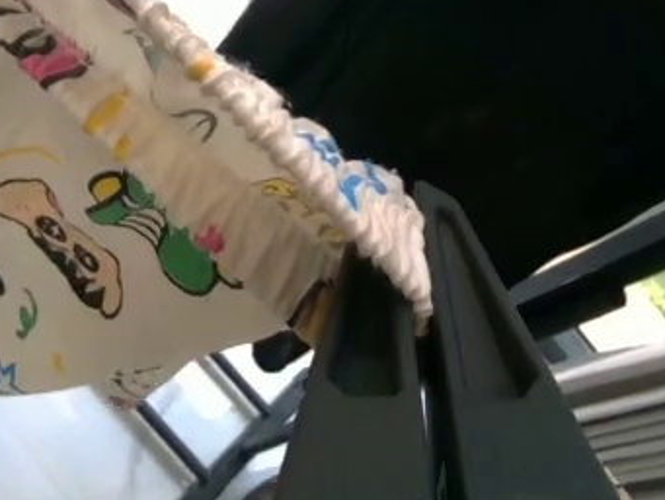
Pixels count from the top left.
Pixel (x=98, y=495) is less than 2 m from camera, true? (Y/N)
Y.
Pixel (x=61, y=471) is less than 0.52 m from camera, true? (Y/N)
N.
Pixel (x=94, y=483) is less than 1.9 m from camera, true? (Y/N)
Y.
